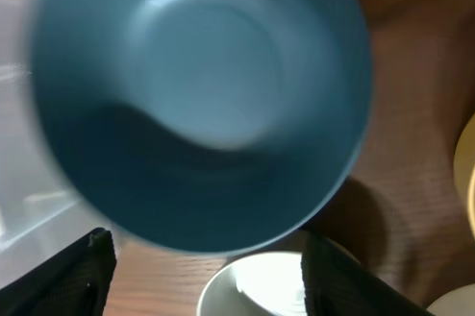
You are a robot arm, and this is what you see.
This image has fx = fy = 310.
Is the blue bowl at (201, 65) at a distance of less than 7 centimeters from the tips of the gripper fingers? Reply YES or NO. NO
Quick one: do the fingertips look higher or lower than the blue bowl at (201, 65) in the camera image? lower
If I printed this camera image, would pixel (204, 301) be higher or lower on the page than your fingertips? lower
